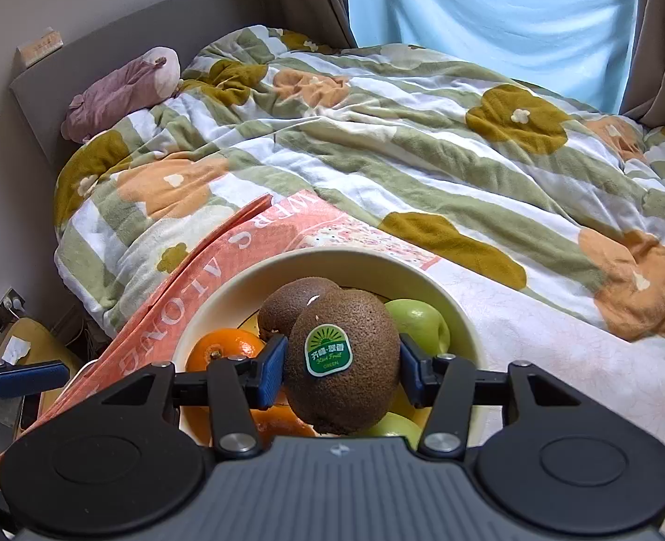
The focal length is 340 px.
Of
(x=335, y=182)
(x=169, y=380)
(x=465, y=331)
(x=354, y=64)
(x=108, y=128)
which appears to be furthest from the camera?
(x=354, y=64)

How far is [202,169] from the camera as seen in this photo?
74.1cm

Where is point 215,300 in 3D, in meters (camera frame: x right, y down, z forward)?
(-0.084, 0.022, 0.239)

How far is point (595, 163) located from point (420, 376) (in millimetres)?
704

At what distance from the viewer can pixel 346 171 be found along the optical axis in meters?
0.70

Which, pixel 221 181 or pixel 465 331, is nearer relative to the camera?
pixel 465 331

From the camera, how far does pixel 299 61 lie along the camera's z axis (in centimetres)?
100.3

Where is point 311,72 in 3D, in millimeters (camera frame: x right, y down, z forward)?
(-65, -602, 941)

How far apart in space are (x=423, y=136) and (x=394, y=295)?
53.6 cm

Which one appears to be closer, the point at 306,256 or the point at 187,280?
the point at 306,256

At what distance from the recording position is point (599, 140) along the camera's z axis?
0.56m

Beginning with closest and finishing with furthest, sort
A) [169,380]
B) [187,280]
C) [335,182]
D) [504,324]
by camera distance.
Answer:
[169,380] < [504,324] < [187,280] < [335,182]

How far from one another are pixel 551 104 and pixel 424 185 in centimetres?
43.0

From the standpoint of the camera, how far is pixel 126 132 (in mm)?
746

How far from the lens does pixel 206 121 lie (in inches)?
32.03

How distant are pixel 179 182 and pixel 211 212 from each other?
141 millimetres

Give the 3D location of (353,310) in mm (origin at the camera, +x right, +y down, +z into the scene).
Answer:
(7, 14, 125)

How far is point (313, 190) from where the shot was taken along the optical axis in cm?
67.7

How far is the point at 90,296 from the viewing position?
587mm

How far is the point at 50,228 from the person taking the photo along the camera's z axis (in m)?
0.86

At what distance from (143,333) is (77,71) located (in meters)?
1.02

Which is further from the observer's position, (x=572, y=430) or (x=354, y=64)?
(x=354, y=64)

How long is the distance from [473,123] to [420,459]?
2.683ft
